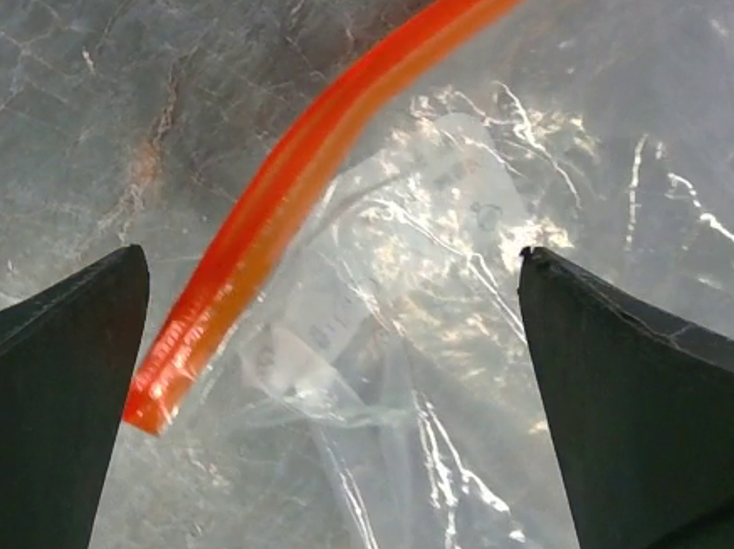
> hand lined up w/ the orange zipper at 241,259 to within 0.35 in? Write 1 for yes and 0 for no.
0
